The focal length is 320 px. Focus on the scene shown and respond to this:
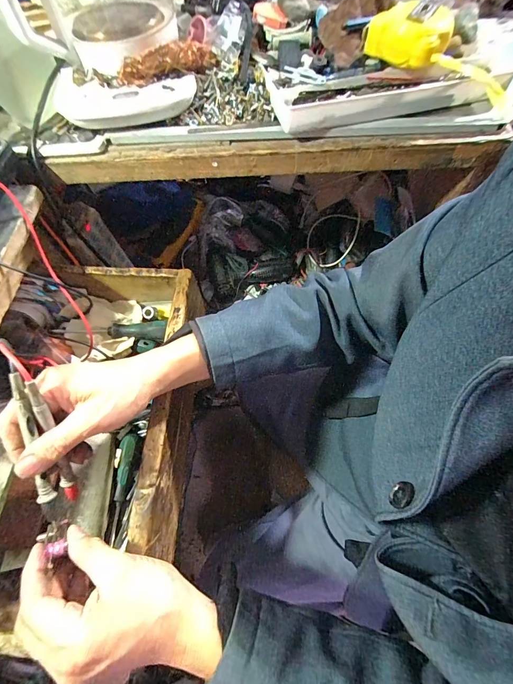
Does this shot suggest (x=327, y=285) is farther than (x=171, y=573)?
Yes

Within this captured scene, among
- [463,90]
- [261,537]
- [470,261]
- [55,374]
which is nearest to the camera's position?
[470,261]

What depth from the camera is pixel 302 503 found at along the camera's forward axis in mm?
518

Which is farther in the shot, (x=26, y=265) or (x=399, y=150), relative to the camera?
(x=26, y=265)

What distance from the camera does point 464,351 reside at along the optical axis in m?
0.223

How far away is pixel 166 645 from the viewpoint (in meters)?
0.244

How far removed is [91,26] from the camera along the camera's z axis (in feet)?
1.272

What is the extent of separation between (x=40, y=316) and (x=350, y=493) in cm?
51.4

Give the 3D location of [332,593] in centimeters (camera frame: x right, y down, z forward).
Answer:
(10.5, 34.5, 45.7)

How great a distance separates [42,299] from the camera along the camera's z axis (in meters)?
0.444

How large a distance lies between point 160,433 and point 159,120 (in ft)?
1.207

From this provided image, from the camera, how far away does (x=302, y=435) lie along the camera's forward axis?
552mm

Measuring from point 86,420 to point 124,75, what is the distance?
0.400 metres

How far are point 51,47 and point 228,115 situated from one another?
0.691 feet

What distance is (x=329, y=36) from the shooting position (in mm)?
377

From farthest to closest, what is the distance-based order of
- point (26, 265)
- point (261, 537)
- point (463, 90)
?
1. point (261, 537)
2. point (26, 265)
3. point (463, 90)

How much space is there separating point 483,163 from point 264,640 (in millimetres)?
527

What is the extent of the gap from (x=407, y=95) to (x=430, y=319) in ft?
0.917

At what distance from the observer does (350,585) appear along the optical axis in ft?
1.448

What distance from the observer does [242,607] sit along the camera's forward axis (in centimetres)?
27.6

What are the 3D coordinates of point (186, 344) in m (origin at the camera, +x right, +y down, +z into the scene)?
(-0.071, 0.002, 0.332)

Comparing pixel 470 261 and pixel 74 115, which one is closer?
pixel 470 261

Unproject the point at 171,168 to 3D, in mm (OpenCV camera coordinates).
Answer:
(-106, -217, 395)
